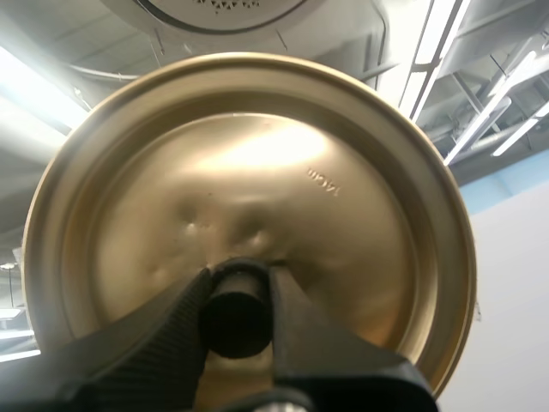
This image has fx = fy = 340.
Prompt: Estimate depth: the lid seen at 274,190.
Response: about 13.4 cm

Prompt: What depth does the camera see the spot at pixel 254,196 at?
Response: about 13.4 cm

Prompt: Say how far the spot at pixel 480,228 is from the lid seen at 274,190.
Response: about 42.2 cm

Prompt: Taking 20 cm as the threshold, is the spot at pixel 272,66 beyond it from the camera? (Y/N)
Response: N

